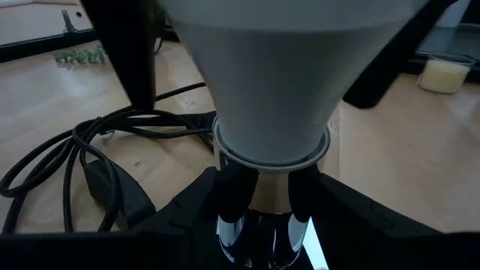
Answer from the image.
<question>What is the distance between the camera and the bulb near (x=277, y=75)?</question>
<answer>approx. 0.051 metres</answer>
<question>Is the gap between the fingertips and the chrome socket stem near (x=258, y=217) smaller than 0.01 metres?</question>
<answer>no</answer>
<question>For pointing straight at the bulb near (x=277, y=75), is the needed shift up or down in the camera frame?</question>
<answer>up</answer>
